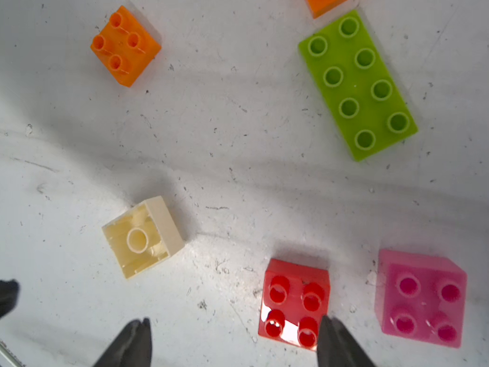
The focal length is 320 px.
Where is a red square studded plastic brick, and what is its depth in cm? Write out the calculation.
Position in the image: (292, 299)
Edges: (262, 297), (327, 312)
Size in pixels = sqrt((327 - 262)**2 + (312 - 297)**2) = 67 px
Actual size ~ 3.2 cm
Depth = focal length * actual size / size in pixels = 320 * 3.2 / 67 = 15.3 cm
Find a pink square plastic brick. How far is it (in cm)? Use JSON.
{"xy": [422, 298], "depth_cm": 14.0}
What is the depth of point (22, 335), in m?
0.22
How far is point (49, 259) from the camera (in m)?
0.21
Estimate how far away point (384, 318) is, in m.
0.14
